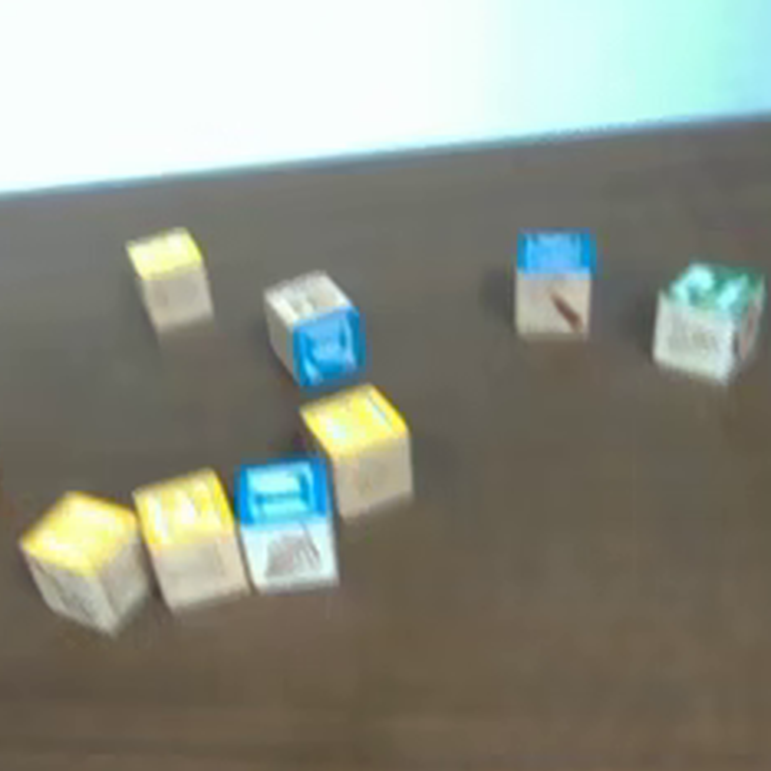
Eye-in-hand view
**Question:** How wide does the blue-faced cube at x=285, y=489 measure, in cm?
**Answer:** 3.0 centimeters

**Question:** How long is the blue-faced cube at x=285, y=489 physically, in cm?
**Answer:** 4.4 centimeters

**Question:** Would you mind estimating how wide the block at x=80, y=548 is, in cm?
**Answer:** 4.5 centimeters

**Question:** Give me the direct distance from the block at x=80, y=548 to the blue-faced cube at x=285, y=489. [cm]
**Answer:** 7.3 centimeters

